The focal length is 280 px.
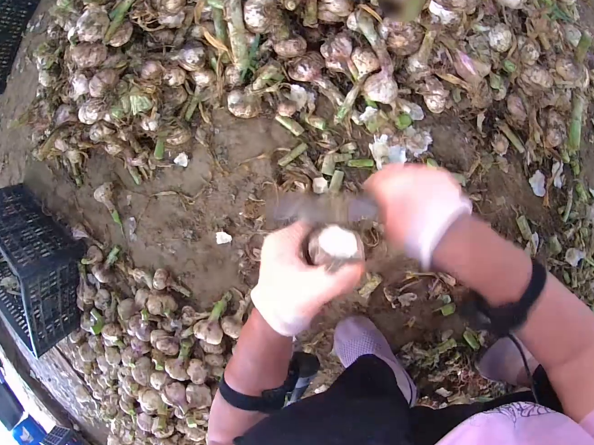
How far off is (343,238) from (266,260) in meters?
0.071

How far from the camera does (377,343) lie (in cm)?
42.7

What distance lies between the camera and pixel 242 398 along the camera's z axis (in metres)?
0.246

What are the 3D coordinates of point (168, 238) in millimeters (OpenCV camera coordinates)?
(-256, 29, 510)

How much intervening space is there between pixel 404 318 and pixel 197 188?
0.434 meters

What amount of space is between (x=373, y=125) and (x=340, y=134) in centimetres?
5.8

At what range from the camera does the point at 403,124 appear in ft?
1.223

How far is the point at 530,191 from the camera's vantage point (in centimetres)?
36.4

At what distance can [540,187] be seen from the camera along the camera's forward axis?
0.353 m

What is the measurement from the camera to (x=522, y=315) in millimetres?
188

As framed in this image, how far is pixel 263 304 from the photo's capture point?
0.232m

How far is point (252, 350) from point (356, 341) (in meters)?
0.256

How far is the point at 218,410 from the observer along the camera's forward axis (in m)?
0.252

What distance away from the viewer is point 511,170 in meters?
0.362

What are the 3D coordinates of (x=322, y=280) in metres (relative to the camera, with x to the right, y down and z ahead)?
(0.019, 0.044, 0.208)

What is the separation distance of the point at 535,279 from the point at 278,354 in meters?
0.264

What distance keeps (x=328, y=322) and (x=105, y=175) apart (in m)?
0.564

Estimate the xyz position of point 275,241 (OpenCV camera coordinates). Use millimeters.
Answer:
(-19, 17, 243)
